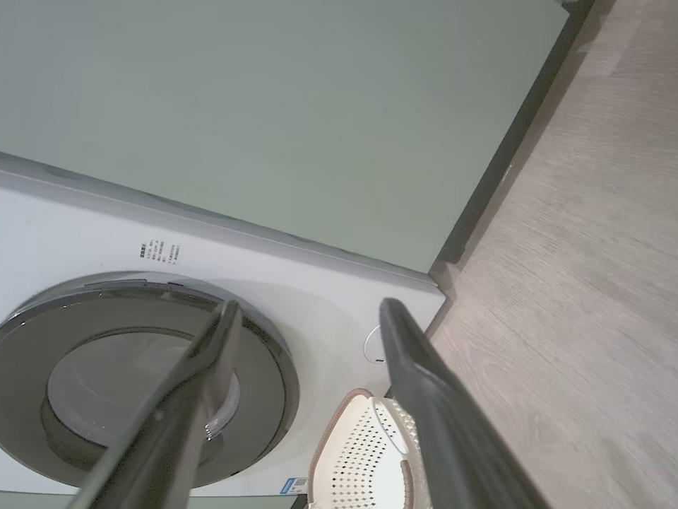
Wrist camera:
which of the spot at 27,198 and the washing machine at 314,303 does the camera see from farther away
The washing machine at 314,303.
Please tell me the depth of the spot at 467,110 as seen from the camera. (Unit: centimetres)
53.7cm.
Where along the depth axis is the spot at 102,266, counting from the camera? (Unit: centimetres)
44.5cm.
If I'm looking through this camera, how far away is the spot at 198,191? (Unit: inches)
18.1in.
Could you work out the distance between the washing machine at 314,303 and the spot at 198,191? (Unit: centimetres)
25.2cm.
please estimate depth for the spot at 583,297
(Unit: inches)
19.3in.
